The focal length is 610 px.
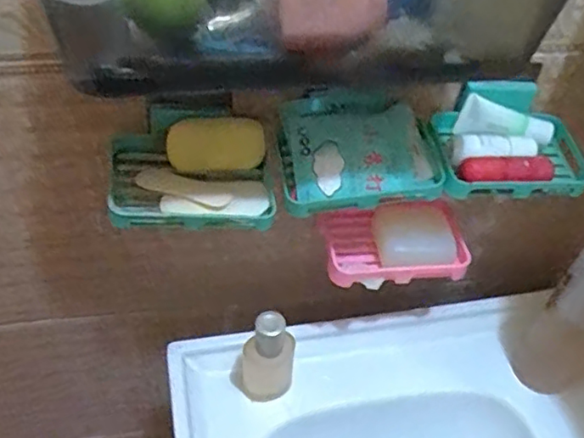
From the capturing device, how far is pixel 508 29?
0.379 metres

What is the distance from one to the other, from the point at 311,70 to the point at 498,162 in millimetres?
191

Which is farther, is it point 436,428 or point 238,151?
point 436,428

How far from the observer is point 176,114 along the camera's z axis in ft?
1.595

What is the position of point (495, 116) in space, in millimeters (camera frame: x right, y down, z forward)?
(173, -85, 528)

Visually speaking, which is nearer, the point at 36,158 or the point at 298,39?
the point at 298,39

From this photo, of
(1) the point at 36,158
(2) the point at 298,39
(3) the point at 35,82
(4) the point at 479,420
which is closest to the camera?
(2) the point at 298,39

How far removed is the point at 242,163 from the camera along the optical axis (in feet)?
1.693

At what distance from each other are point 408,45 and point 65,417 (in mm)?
678

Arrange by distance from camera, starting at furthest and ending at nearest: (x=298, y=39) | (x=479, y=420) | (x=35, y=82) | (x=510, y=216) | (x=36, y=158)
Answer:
(x=510, y=216) > (x=479, y=420) > (x=36, y=158) > (x=35, y=82) > (x=298, y=39)

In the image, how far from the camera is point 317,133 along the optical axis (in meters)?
0.486

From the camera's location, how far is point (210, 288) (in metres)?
0.686

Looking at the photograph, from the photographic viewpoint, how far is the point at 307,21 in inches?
13.57

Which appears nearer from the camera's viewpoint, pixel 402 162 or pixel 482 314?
pixel 402 162

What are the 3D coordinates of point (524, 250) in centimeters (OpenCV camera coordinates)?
(26.9, 3.8, 70.5)

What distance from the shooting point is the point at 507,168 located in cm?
49.2

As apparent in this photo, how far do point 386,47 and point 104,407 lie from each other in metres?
0.641

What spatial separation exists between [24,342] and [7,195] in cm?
22.6

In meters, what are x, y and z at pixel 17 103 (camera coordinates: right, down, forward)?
(-0.212, -0.087, 0.480)

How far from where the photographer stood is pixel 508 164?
49.4 centimetres

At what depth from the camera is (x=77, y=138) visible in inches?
20.11

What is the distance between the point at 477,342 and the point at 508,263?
0.112m

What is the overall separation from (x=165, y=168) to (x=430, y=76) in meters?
0.228
